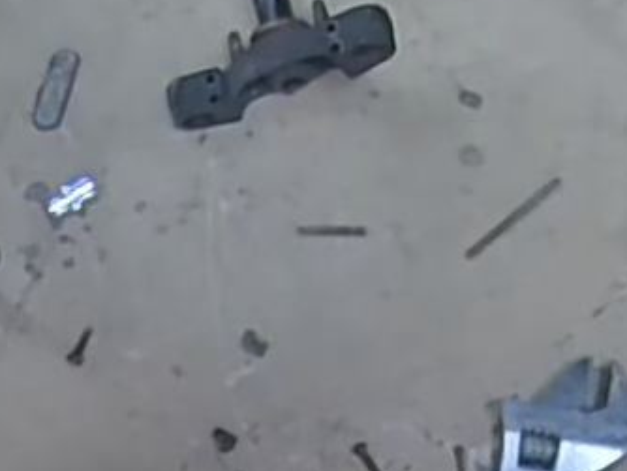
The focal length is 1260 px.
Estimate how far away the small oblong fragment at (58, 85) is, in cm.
97.8
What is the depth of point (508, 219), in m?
0.939
